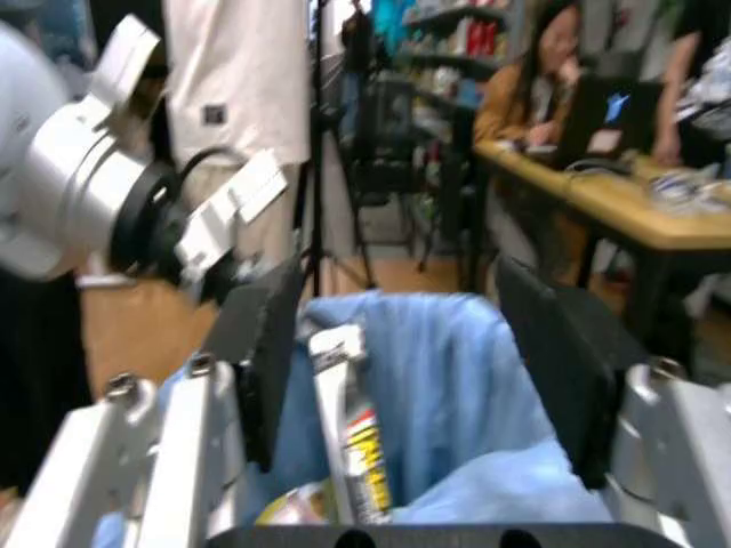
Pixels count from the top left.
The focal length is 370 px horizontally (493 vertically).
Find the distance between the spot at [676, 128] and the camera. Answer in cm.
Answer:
149.2 cm
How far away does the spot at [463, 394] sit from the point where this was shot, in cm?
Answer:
26.7 cm
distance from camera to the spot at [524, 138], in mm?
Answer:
1552 mm
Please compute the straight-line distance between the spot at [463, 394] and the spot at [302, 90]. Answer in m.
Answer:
0.673 m
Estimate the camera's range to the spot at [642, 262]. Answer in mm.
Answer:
889 mm
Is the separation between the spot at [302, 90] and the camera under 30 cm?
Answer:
no
